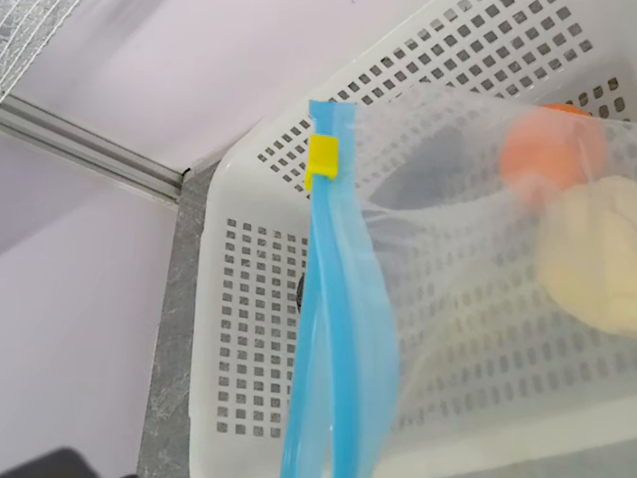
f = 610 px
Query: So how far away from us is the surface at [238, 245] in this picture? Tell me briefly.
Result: It's about 503 mm away.
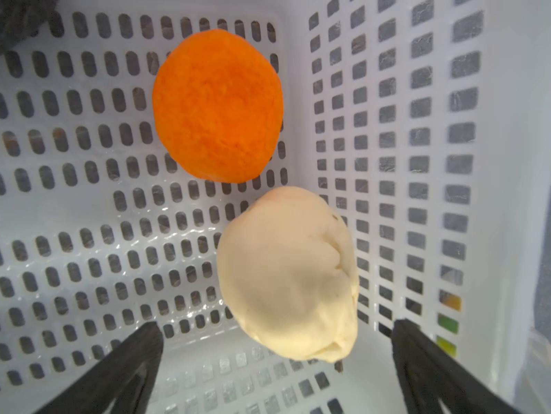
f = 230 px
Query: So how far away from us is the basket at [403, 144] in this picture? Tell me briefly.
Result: It's about 94 mm away.
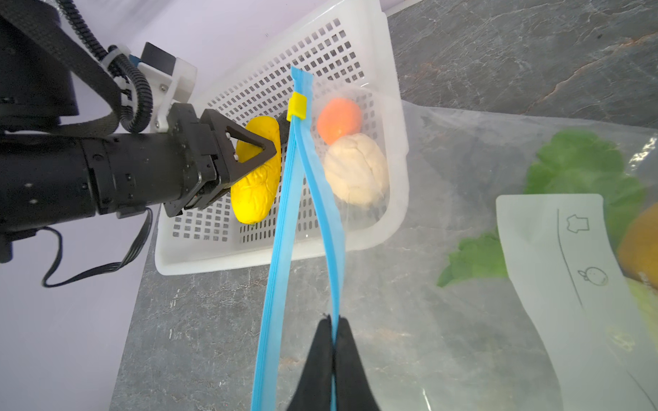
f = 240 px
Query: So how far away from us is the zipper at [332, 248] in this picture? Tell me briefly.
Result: It's about 98 mm away.
